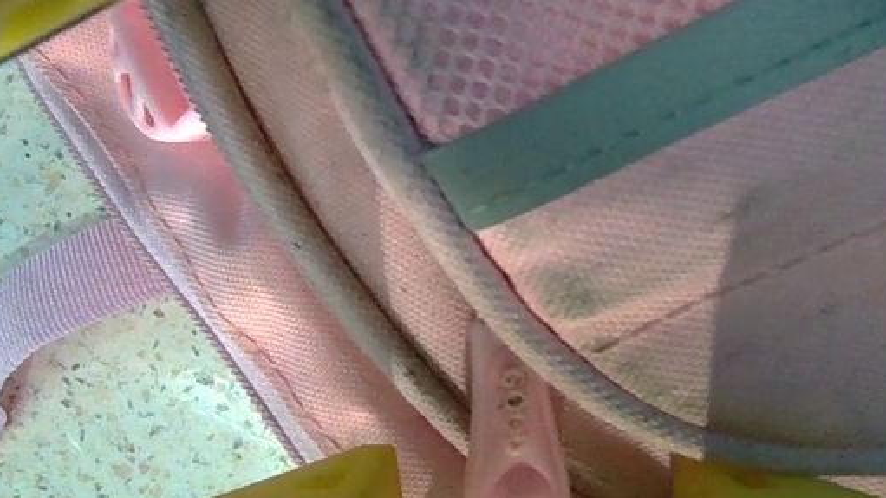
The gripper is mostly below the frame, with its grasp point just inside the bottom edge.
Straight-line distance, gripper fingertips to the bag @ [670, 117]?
approximately 5.5 cm
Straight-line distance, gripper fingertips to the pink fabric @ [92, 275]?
approximately 13.7 cm
